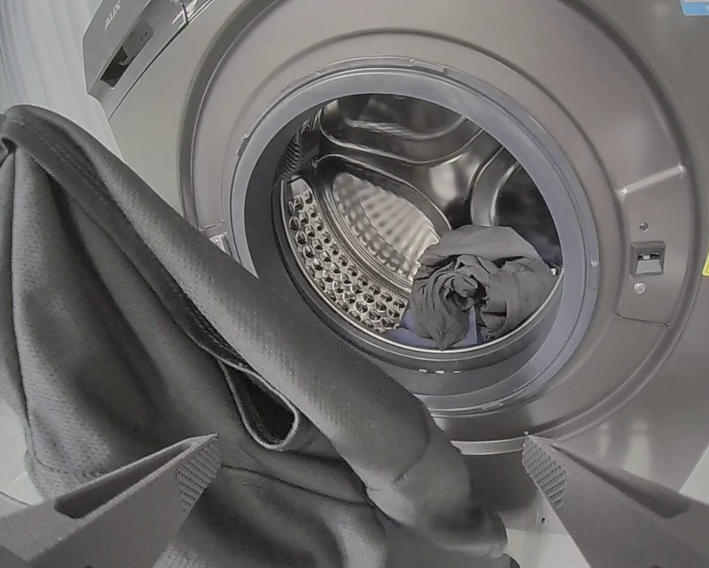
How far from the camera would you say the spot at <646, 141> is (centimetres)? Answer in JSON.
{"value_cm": 13.0}
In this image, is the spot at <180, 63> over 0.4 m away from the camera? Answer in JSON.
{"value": false}
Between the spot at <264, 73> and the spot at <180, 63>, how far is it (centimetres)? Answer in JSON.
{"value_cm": 9.0}
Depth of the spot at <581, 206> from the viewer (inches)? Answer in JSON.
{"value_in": 6.5}
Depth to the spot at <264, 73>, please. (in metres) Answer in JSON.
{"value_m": 0.218}
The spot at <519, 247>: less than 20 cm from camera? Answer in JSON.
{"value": false}
